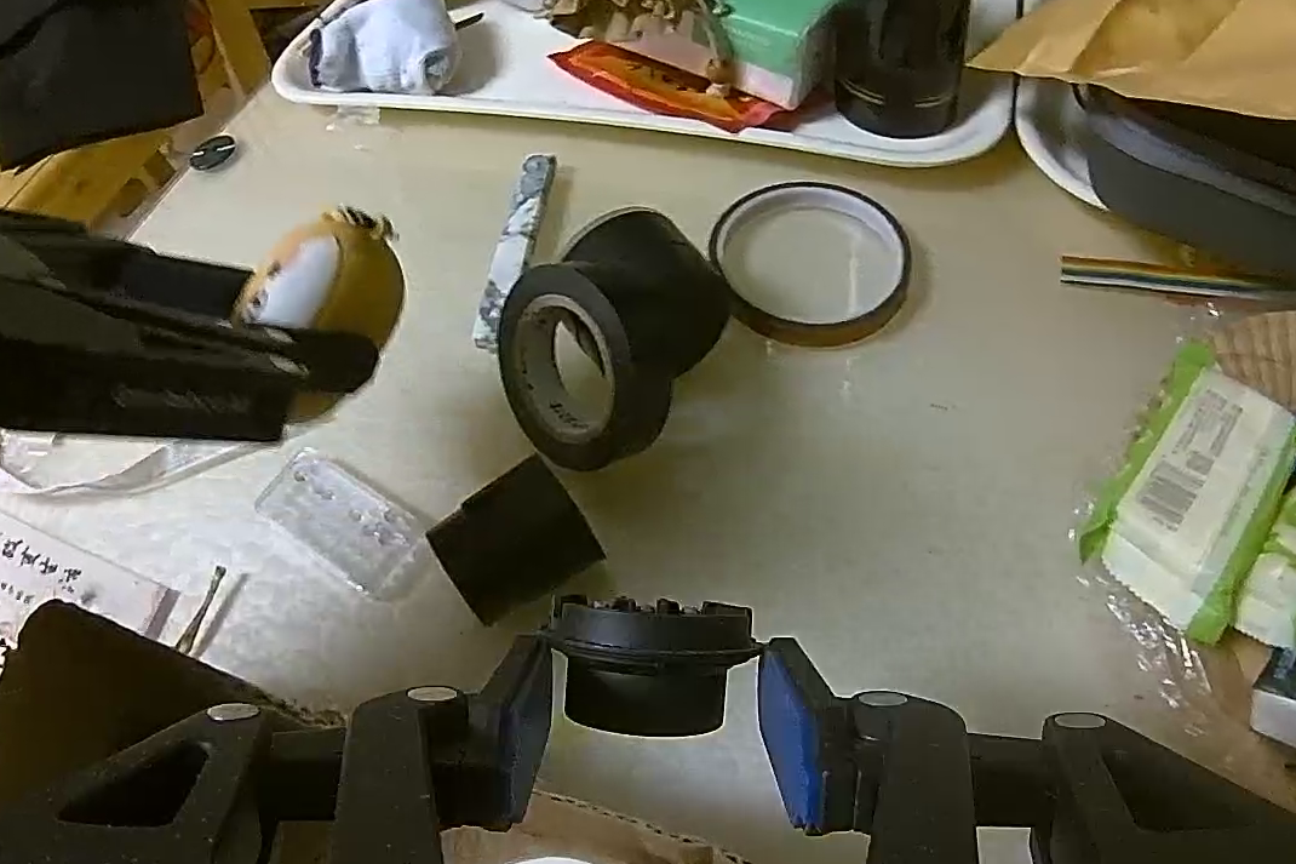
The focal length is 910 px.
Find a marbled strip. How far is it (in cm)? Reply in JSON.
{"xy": [512, 245], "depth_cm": 39.1}
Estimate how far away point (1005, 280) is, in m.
0.365
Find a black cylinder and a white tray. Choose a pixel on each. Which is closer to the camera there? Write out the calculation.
Black cylinder: at (516, 537), depth: about 28.0 cm
White tray: at (546, 93), depth: about 46.0 cm
Depths: 28.0 < 46.0
Closer: black cylinder
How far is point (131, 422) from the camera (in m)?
0.158
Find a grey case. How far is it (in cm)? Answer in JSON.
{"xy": [1284, 195], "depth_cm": 28.4}
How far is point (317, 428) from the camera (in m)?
0.357
